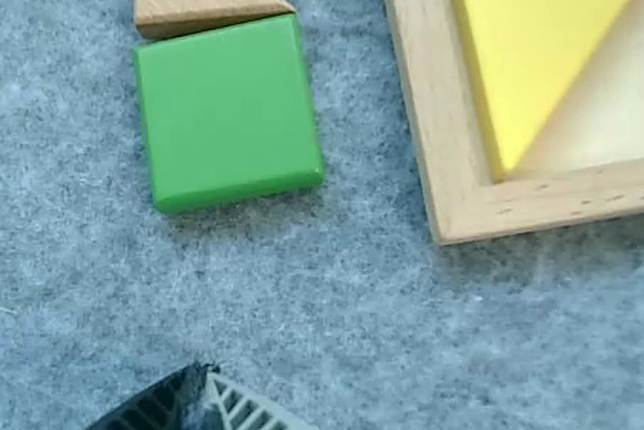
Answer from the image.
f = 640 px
Ranking the objects by how close they appear to the image's bottom edge, closest first, does the yellow triangle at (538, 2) rank above the green square?
Answer: no
If you traced a finger across the picture starting from its left side, would it hit the green square after the yellow triangle?
Answer: no
For someone facing the camera, would it be right to tell them the yellow triangle is on their left compared to the green square?
Answer: yes
